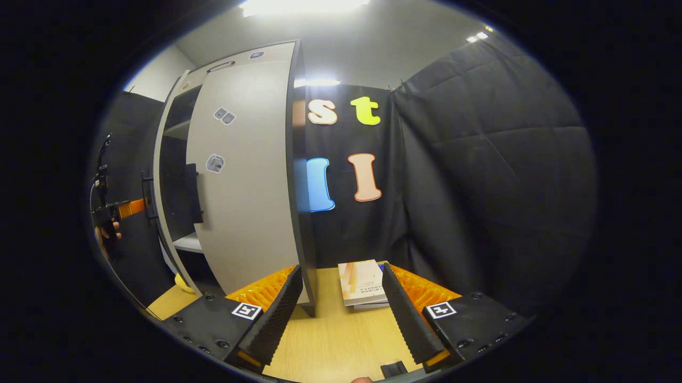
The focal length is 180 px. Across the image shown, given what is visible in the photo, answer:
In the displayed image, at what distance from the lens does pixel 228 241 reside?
31.7cm

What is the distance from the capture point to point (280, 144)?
1.107 ft

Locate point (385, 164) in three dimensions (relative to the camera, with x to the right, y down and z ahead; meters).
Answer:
(0.280, -0.222, 1.021)

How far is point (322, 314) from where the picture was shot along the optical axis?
0.47 meters

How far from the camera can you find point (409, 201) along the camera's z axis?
951mm

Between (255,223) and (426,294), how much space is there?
353mm

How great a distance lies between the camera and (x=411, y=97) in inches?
33.04

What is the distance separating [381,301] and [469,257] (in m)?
0.46

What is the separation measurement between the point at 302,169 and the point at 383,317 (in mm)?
661

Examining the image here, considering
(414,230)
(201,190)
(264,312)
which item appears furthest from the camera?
(414,230)

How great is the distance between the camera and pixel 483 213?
510mm

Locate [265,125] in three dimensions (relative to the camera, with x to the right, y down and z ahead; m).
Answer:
(-0.166, -0.174, 0.316)

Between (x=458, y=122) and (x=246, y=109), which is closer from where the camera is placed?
(x=246, y=109)

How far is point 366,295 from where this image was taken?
484 mm

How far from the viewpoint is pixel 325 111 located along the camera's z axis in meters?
0.90

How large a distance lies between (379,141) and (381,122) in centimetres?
16.9

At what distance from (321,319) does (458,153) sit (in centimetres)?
95.7

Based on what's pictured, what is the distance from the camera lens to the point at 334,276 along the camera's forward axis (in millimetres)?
750

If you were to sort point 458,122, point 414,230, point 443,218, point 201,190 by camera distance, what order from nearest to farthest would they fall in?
point 201,190, point 458,122, point 443,218, point 414,230

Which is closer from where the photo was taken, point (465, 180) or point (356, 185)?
point (465, 180)

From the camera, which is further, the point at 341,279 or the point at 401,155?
the point at 401,155

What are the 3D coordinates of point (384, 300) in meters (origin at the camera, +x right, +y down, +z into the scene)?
(0.162, 0.448, 0.501)

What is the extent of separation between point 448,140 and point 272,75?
783 mm
